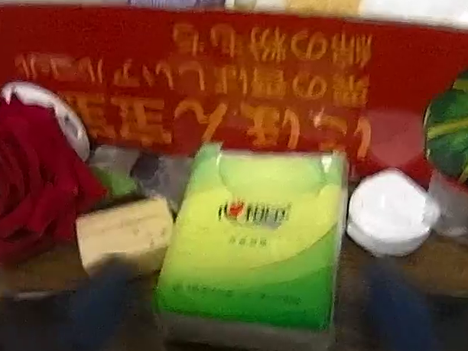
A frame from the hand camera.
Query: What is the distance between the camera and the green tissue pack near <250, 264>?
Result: 0.154 meters
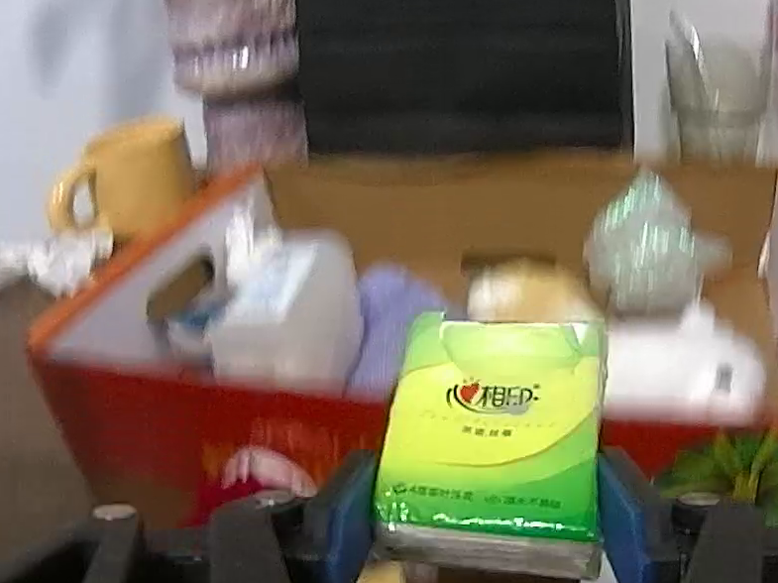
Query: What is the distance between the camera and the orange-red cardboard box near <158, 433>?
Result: 0.271 meters
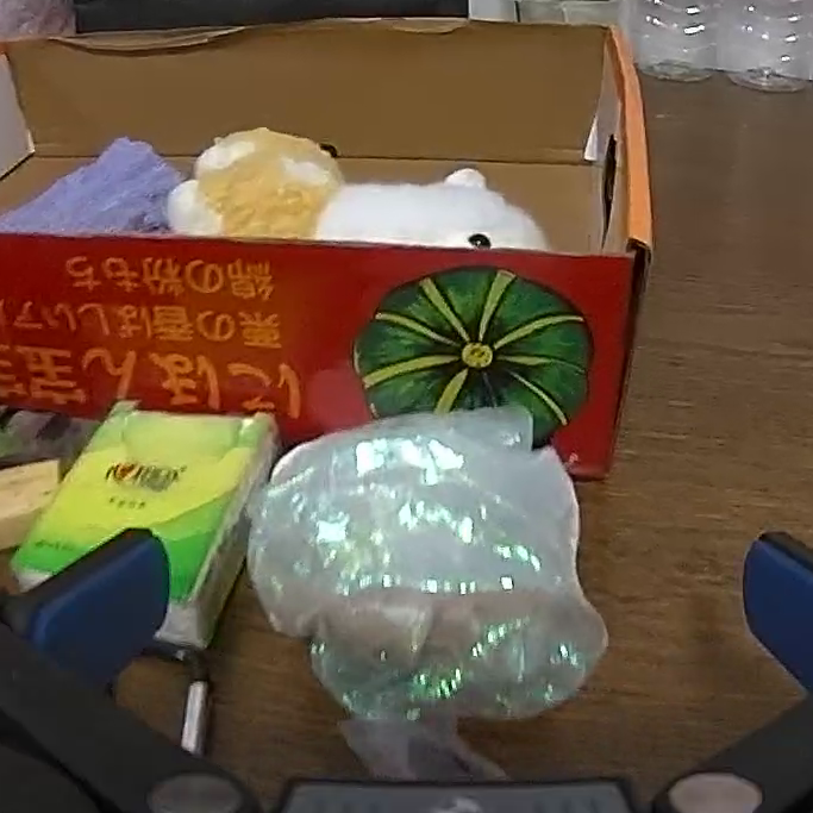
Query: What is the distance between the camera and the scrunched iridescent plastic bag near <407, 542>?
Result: 0.152 meters
